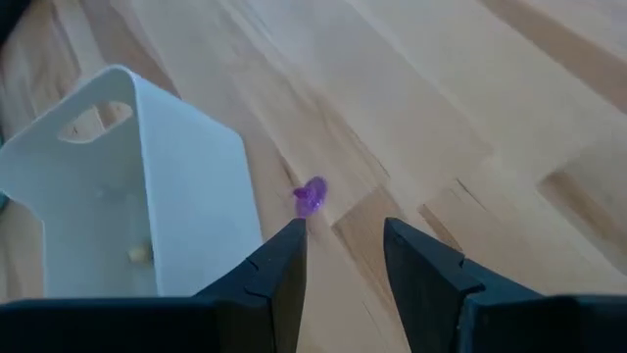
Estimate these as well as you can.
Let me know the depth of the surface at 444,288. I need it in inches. Approx. 2.6 inches
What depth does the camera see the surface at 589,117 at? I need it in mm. Approx. 134 millimeters
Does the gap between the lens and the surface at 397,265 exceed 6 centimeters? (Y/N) Y
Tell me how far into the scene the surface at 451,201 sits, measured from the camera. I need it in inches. Approx. 6.1 inches
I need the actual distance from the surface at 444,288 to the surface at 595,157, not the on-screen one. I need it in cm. Approx. 11.6 centimeters
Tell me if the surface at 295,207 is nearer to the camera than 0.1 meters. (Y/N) N
